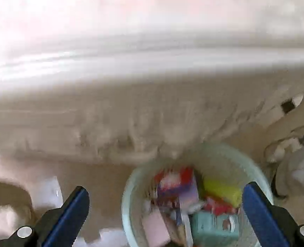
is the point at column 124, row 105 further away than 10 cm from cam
Yes.

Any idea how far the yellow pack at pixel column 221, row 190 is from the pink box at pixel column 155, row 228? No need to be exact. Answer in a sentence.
Taking depth into account, the yellow pack at pixel column 221, row 190 and the pink box at pixel column 155, row 228 are 15 cm apart.

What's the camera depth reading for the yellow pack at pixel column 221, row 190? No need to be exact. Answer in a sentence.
The camera sees the yellow pack at pixel column 221, row 190 at a depth of 40 cm.

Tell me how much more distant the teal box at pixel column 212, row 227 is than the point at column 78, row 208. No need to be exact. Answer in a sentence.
The difference in camera distance, the teal box at pixel column 212, row 227 minus the point at column 78, row 208, is 26 cm.

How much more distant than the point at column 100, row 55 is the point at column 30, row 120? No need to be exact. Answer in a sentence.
Compared with the point at column 100, row 55, the point at column 30, row 120 is farther from the lens by 7 cm.

